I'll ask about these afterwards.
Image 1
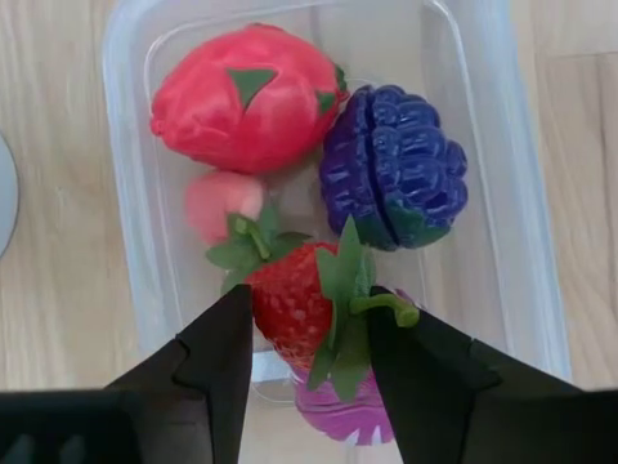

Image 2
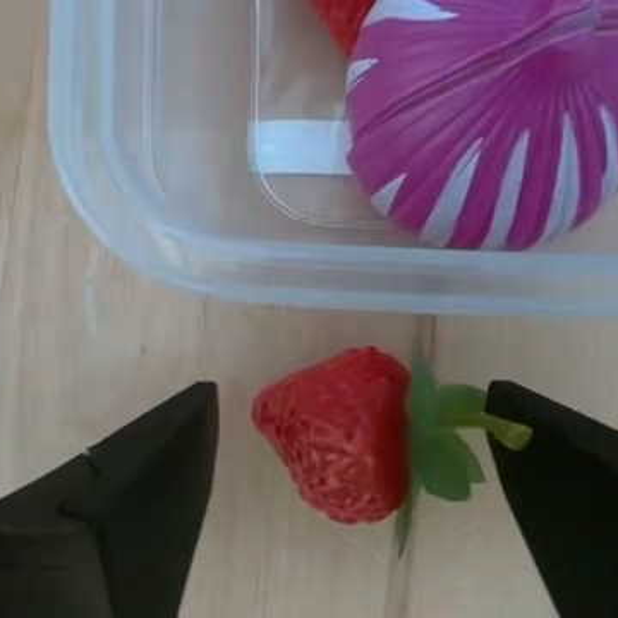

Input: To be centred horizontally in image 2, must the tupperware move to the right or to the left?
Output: Right
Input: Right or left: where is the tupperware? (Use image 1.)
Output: Right
